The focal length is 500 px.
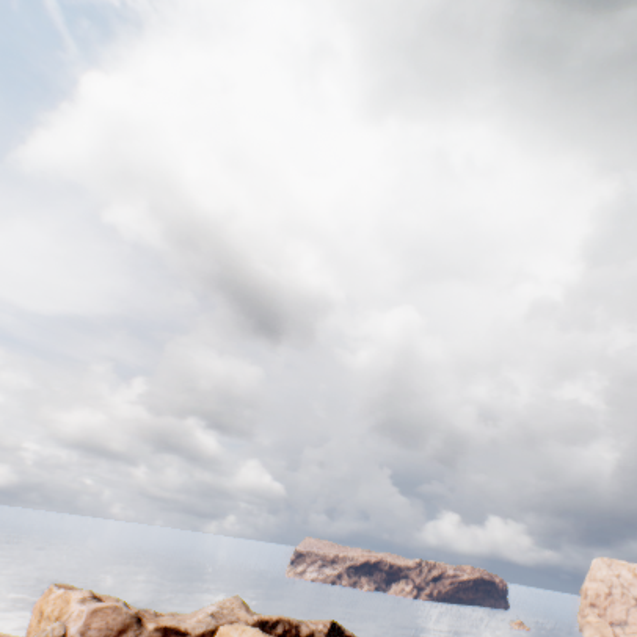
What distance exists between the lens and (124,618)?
5414 cm

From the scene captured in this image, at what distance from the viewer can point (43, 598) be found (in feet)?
228

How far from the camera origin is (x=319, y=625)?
223ft

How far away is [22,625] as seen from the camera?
82.0 m

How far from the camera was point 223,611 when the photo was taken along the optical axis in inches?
2544

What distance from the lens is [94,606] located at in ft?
178

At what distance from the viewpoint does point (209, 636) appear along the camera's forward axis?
2263 inches
